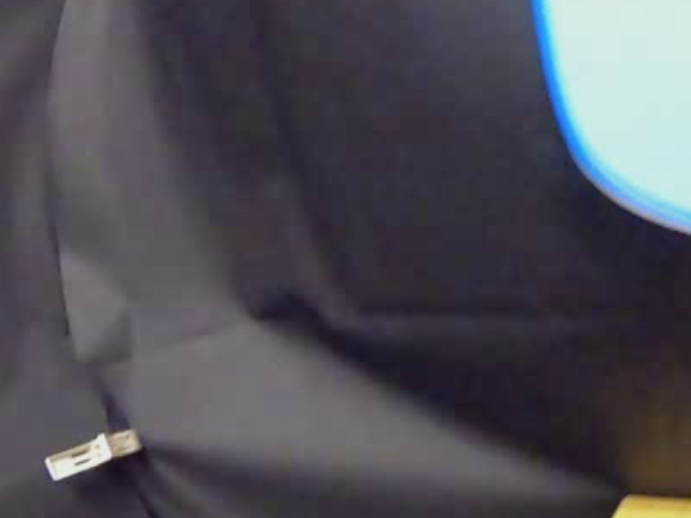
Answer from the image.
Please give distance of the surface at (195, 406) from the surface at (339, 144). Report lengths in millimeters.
Approx. 311 millimeters
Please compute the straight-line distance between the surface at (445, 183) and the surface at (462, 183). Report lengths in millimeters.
Approx. 13 millimeters
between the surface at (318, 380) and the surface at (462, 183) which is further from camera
The surface at (318, 380)
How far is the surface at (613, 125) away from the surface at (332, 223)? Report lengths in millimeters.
Approx. 229 millimeters
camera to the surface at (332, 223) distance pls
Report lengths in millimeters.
Approx. 429 millimeters
